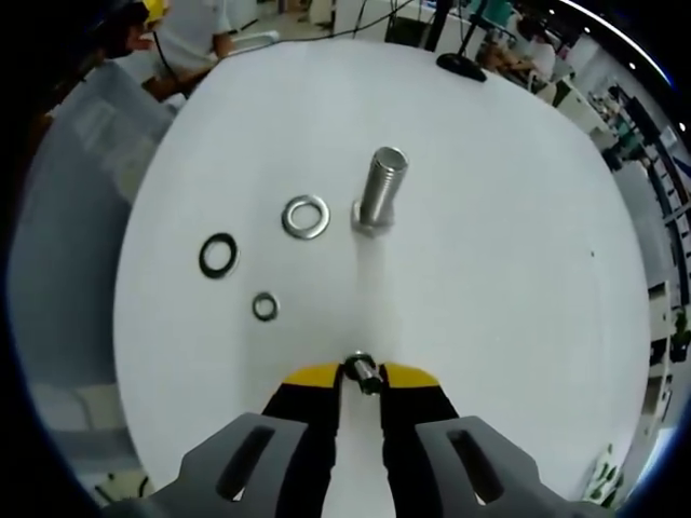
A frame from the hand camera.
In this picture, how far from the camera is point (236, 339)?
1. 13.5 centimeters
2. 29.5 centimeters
1
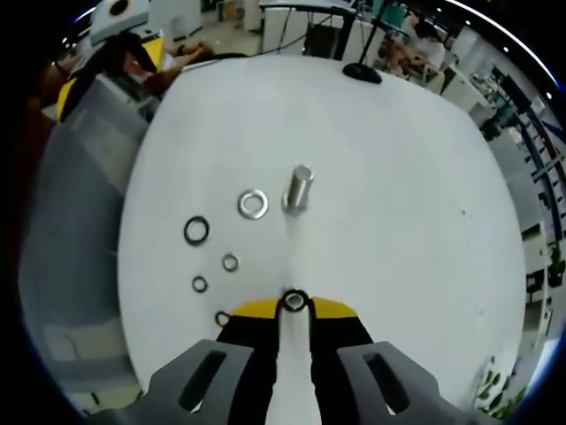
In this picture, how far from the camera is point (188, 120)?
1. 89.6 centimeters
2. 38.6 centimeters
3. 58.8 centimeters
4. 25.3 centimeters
4
